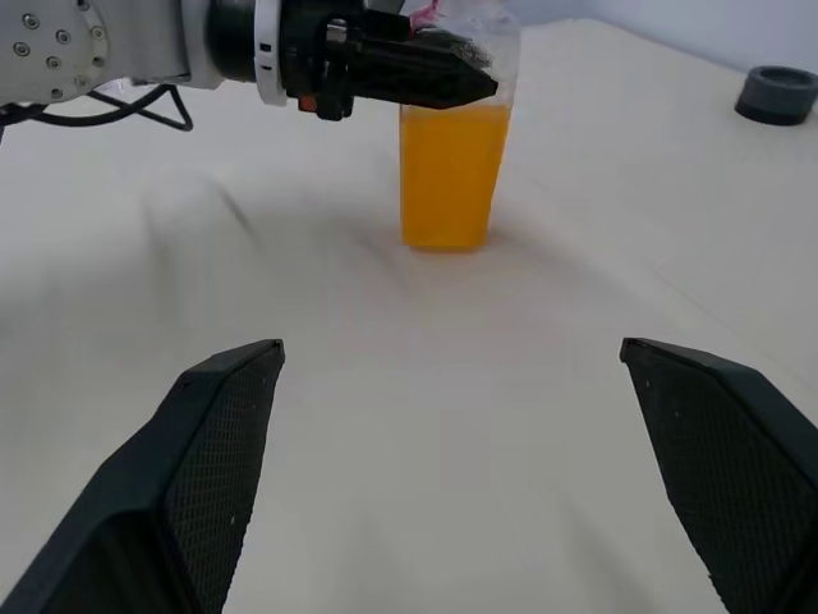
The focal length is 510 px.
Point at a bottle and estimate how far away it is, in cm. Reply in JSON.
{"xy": [453, 147], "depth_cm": 26.9}
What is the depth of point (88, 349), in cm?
26.2
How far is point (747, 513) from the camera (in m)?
0.07
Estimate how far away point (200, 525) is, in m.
0.07
